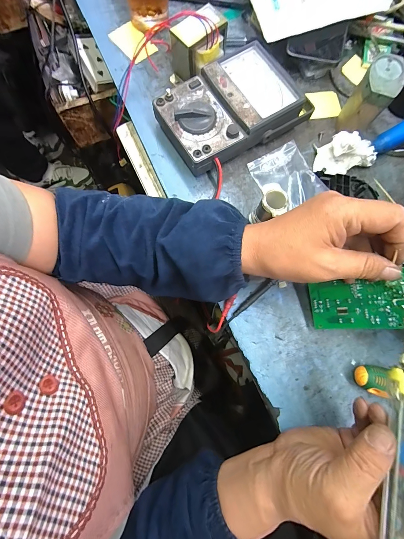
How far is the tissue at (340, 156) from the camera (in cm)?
33.6
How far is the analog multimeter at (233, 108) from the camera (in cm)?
34.1
